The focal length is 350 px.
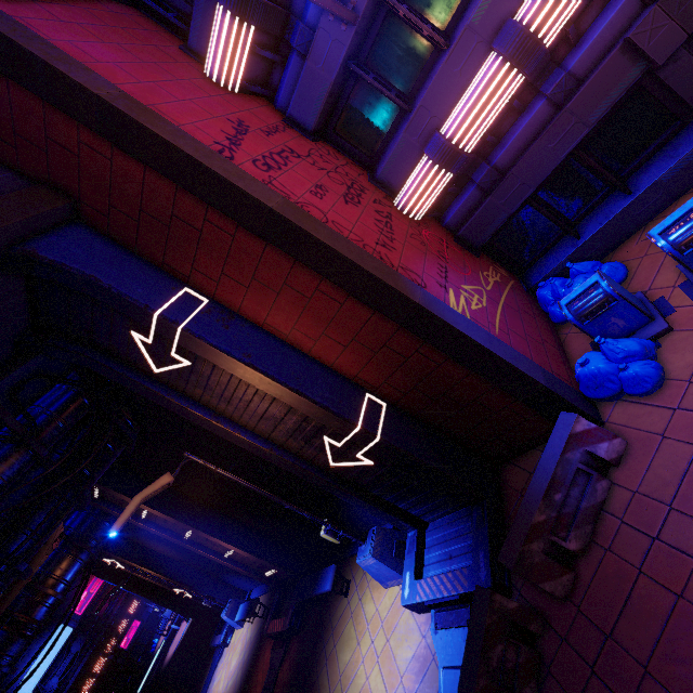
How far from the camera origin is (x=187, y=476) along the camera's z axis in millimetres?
11023

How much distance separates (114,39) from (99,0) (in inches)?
68.4

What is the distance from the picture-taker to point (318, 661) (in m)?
9.40

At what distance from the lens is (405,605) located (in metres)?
6.99

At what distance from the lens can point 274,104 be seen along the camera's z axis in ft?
25.8

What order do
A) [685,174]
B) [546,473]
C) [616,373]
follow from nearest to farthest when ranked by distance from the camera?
1. [546,473]
2. [616,373]
3. [685,174]

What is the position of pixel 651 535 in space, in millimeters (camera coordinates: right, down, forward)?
(3880, 2405, 4410)

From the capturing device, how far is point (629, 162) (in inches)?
288

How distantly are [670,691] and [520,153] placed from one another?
334 inches

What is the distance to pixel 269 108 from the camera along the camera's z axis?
7.62 m

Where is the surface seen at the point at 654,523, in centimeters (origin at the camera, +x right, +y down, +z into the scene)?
(396, 227, 445)

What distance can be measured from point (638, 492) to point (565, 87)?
7014mm

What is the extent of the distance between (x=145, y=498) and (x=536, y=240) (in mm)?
10630

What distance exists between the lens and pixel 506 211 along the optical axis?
306 inches

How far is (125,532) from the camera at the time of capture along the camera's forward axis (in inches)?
655

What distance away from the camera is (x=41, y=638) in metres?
25.4

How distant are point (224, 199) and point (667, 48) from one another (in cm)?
749

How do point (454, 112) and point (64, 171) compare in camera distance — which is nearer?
point (64, 171)

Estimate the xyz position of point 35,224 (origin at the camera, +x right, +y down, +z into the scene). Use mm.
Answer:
(-4664, -1825, 5191)

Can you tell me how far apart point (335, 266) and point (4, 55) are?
4852 millimetres

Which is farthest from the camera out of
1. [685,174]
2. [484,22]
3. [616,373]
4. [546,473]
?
[685,174]

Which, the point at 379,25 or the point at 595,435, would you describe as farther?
the point at 379,25

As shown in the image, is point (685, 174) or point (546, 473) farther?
point (685, 174)
